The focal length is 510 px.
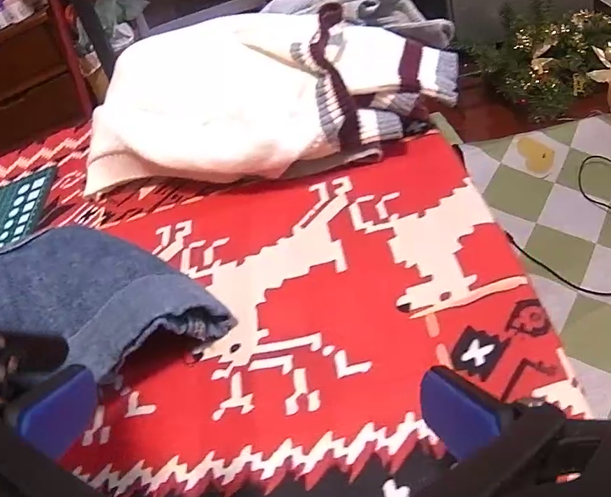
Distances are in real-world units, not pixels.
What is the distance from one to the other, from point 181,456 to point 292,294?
108 millimetres

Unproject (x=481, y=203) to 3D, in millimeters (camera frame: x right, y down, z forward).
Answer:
(107, -27, 301)

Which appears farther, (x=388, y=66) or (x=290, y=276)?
(x=388, y=66)

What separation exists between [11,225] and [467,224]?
1.279 ft

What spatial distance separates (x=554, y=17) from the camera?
124.3 cm

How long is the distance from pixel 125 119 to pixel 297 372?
248 millimetres

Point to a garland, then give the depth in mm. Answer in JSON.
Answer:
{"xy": [563, 54], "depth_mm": 1173}

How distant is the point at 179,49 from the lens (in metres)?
0.410

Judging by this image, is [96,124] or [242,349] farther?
[96,124]

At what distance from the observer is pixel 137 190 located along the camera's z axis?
408 mm

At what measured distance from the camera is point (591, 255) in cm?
85.1

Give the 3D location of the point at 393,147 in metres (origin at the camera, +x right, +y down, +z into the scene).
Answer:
(0.063, -0.071, 0.360)

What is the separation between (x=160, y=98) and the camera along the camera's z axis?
382 mm

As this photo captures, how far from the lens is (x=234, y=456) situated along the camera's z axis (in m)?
0.229

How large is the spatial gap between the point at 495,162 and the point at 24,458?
3.739 ft

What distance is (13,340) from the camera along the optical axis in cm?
17.2

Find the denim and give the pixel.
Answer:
[68, 291]

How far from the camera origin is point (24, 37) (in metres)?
1.310

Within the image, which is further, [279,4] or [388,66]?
[279,4]
